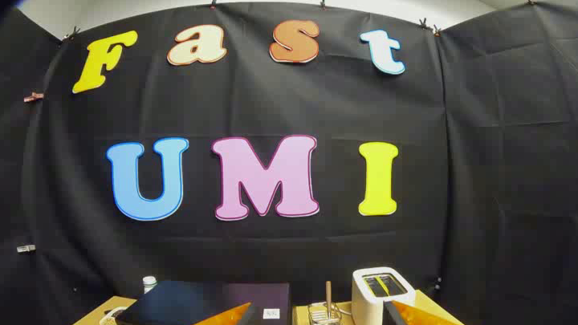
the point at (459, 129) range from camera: 98.1 centimetres.
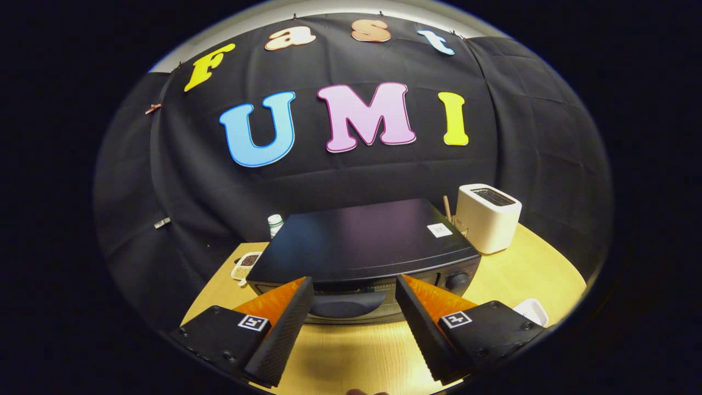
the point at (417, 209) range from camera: 33.4 centimetres.
